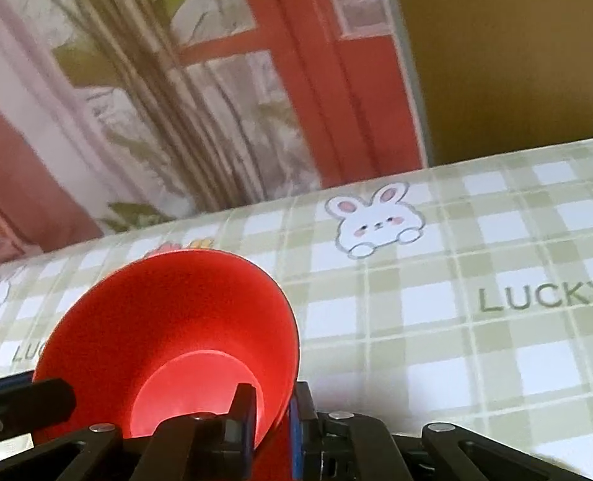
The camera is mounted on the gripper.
Prompt: Which one's nearer, the spot at pixel (277, 5) or the spot at pixel (351, 381)?
Response: The spot at pixel (351, 381)

Prompt: What's the depth to the spot at pixel (121, 13)?
Response: 346 mm

Prompt: What's the distance to the spot at pixel (189, 286) from the camera position?
Response: 192 mm

Prompt: Depth estimate for the spot at pixel (576, 453), please.
Response: 189 mm

Prompt: Depth to the spot at pixel (313, 90), please.
Response: 401 mm

